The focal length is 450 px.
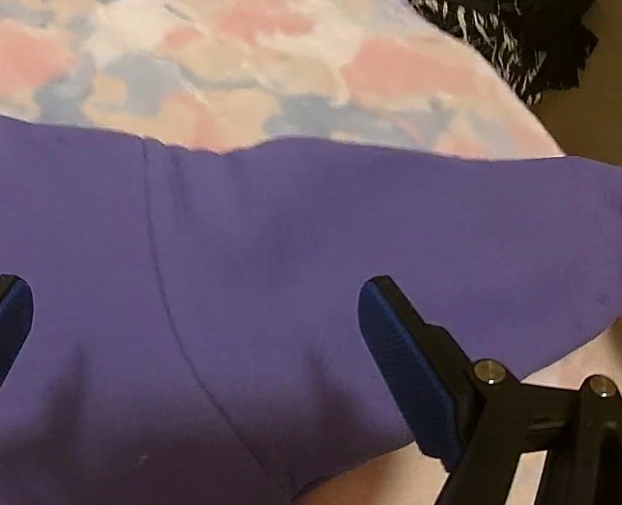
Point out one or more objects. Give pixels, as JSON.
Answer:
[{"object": "sleeve", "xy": [500, 216]}, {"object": "bed", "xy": [179, 19]}, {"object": "purple hoodie", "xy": [35, 216]}]

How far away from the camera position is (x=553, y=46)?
0.769 meters

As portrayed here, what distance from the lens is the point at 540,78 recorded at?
0.835 metres

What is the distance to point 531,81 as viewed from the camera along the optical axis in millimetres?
826

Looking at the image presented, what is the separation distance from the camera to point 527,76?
81.8 centimetres

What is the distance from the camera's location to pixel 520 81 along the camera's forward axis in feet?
2.700
